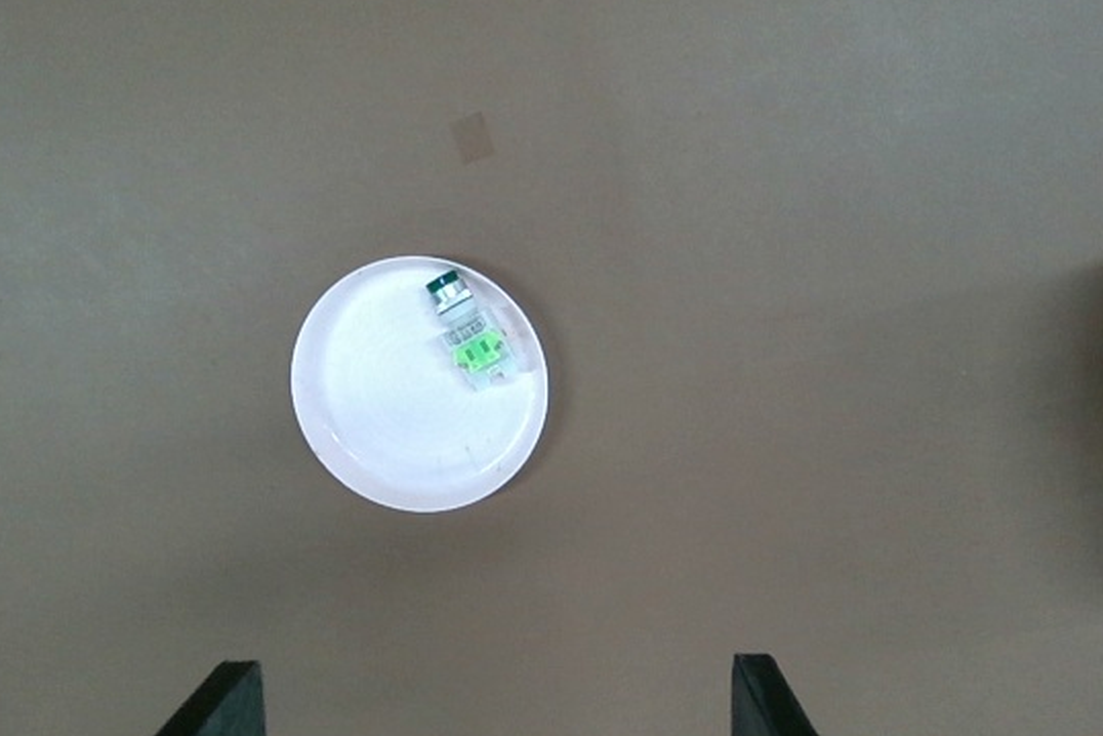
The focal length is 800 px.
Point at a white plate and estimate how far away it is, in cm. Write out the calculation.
Location: (394, 421)
Endpoints: (327, 291), (511, 475)
Span in pixels = sqrt((511 - 327)^2 + (475 - 291)^2) = 260 px
True span: about 18.5 cm
Depth = focal length * true span / span in pixels = 800 * 18.5 / 260 = 56.9 cm
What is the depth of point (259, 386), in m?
0.587
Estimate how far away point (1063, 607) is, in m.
0.575
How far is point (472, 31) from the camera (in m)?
0.534
